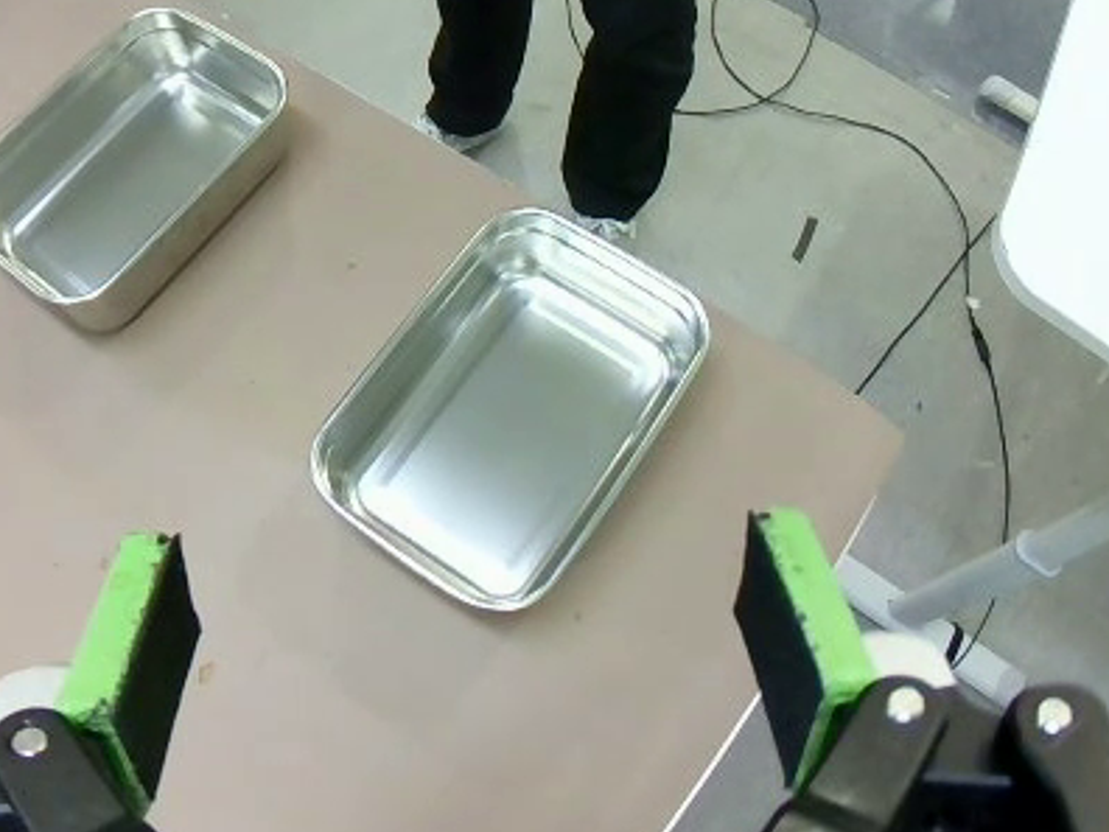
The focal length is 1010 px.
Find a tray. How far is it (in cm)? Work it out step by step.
Position in the image: (497, 430)
Edges: (405, 326), (623, 483)
Size in pixels = √((623 − 405)² + (483 − 326)²) = 269 px
True size ≈ 13.0 cm
Depth = focal length × true size ÷ size in pixels = 1010 × 13.0 ÷ 269 = 48.8 cm
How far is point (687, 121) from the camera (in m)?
1.698
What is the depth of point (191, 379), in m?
0.533
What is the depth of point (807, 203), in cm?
160.7
